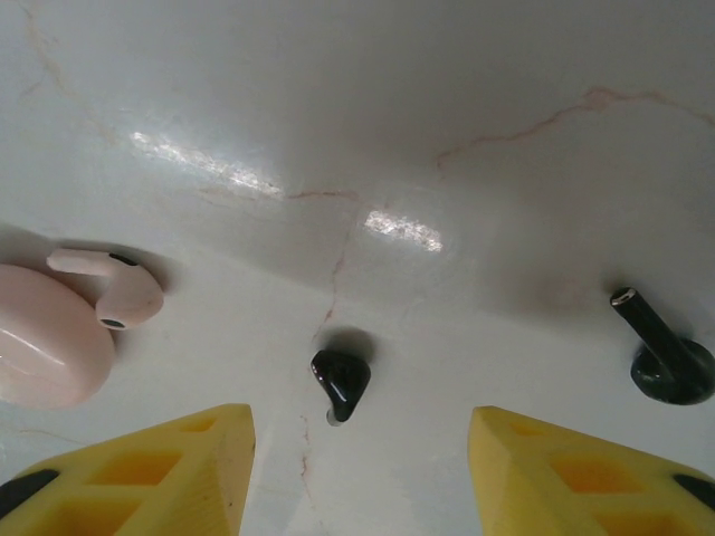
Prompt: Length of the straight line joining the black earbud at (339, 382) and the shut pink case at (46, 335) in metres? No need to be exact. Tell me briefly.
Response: Just about 0.08 metres.

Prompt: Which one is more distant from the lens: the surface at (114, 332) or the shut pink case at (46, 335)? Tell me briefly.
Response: The surface at (114, 332) is the farther one.

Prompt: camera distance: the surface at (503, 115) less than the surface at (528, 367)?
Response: Yes

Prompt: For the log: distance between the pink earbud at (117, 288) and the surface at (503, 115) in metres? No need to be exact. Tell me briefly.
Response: Approximately 0.10 metres.

